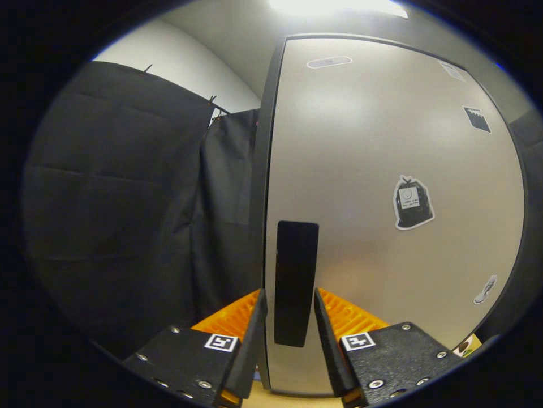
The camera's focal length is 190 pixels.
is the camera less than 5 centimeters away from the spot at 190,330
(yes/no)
no

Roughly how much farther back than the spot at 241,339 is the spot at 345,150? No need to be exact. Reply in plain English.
The offset in depth of the spot at 345,150 relative to the spot at 241,339 is 7 centimeters.

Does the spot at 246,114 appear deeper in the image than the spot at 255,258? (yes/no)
yes

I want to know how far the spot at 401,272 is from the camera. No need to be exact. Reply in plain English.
As far as I can tell, the spot at 401,272 is 12 centimeters from the camera.

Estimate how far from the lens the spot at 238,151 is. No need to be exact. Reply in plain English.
The spot at 238,151 lies at roughly 96 centimeters from the camera.

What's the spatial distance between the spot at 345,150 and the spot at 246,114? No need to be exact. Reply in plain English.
distance from the spot at 345,150 to the spot at 246,114 is roughly 115 centimeters

